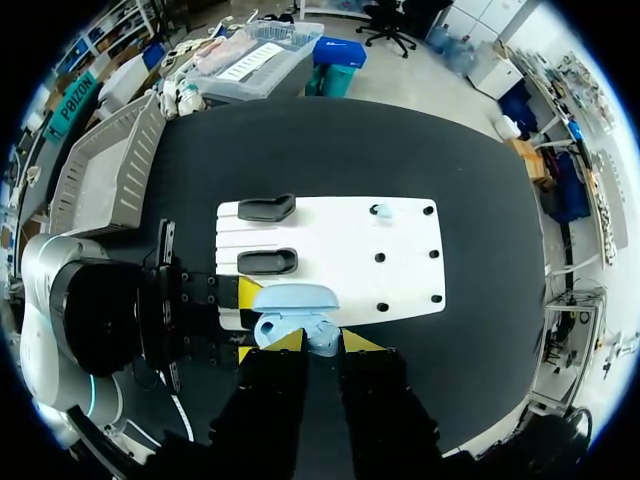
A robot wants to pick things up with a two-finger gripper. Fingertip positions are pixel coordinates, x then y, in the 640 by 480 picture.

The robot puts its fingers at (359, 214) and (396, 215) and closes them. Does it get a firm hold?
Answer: Yes

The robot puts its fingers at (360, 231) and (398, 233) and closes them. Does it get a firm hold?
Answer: No

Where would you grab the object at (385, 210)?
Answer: [[358, 213], [397, 218]]

